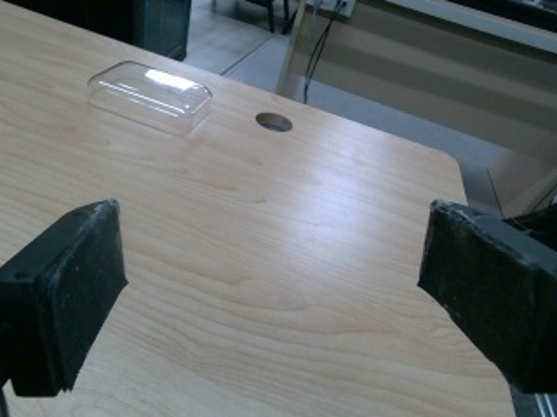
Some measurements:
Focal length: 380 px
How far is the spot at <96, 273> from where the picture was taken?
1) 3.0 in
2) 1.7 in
1)
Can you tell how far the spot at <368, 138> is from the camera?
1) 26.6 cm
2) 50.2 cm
2)
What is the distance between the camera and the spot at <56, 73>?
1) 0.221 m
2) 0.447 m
2)
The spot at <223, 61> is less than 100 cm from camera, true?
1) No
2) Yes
1)
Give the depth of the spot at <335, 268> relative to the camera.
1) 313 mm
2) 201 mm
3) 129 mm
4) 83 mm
1)
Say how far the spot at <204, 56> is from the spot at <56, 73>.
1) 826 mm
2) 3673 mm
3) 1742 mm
3)
